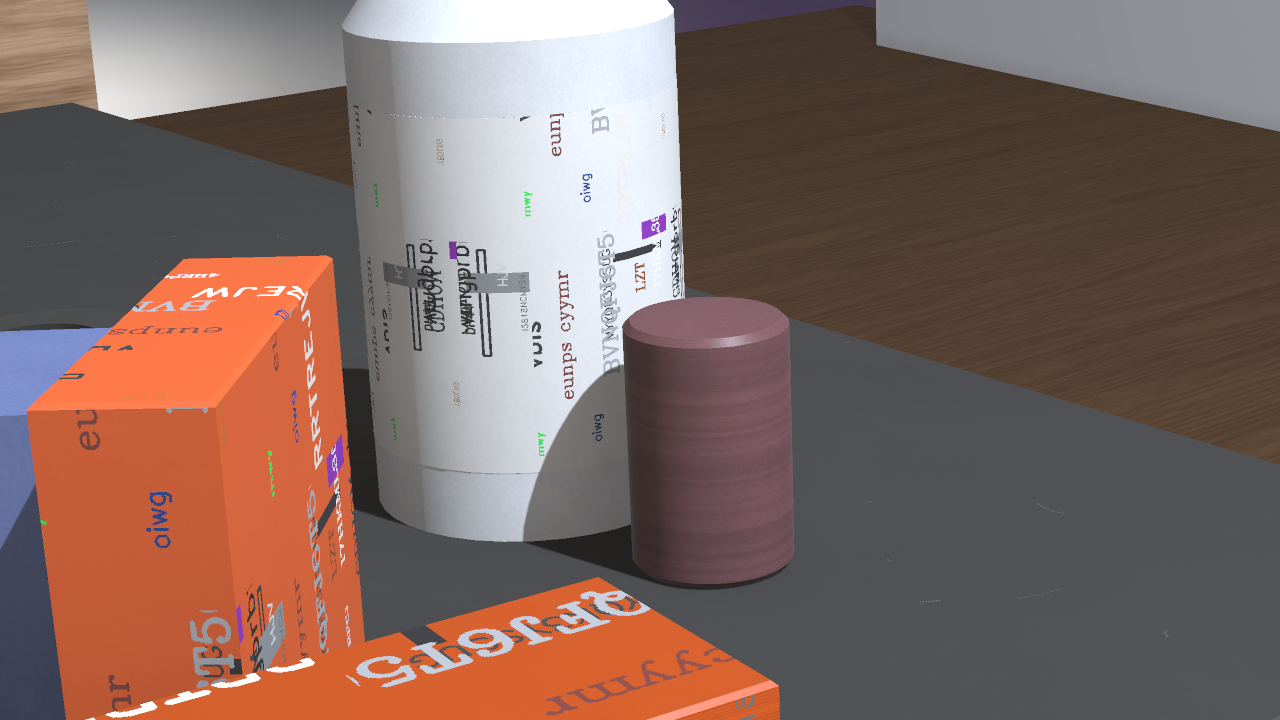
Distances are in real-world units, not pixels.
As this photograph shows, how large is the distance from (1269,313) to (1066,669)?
10.099 feet

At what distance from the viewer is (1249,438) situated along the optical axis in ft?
9.209

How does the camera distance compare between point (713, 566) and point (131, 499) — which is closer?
point (131, 499)

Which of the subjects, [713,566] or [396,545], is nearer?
[713,566]

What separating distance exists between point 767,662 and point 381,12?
15.0 centimetres

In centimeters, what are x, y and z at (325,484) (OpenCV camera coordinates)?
(-5.3, 2.1, 37.3)

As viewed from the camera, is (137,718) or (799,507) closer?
(137,718)

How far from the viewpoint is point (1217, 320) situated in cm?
331.1

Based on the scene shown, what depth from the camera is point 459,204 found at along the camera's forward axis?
43.5 centimetres

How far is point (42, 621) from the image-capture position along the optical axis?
36.9cm

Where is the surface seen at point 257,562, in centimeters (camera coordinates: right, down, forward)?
(-5.6, 3.0, 32.6)

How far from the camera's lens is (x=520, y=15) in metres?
0.427

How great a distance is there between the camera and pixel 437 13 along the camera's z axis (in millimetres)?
429

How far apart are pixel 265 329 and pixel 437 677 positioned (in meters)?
0.067

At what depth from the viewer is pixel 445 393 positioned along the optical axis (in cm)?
44.9

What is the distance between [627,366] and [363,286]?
7.1 centimetres

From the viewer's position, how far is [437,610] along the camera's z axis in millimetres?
423
